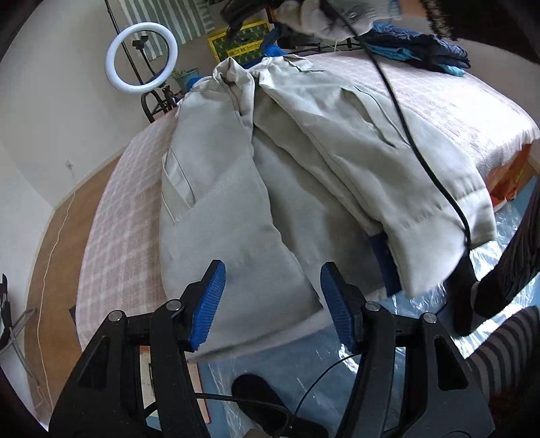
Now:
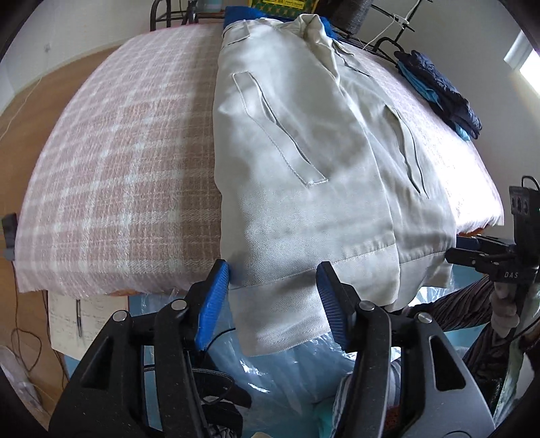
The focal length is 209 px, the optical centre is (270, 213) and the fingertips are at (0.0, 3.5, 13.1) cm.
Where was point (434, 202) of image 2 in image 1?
[423, 148]
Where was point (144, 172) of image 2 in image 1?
[152, 238]
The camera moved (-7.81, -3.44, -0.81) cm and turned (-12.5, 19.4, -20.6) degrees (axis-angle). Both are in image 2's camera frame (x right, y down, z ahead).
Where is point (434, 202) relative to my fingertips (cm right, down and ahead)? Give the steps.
In image 1: (423, 148)
Lens distortion: too large to triangulate
Depth ≈ 16.9 cm
Right of the camera ≈ 17.2 cm
Down from the camera ≈ -1.1 cm
Offset = (right, down, depth) - fingertips = (17.2, -1.1, 16.9) - (0.0, 3.5, 13.1) = (17.2, -4.6, 3.8) cm
If I closed now, would that point be between the fingertips? no
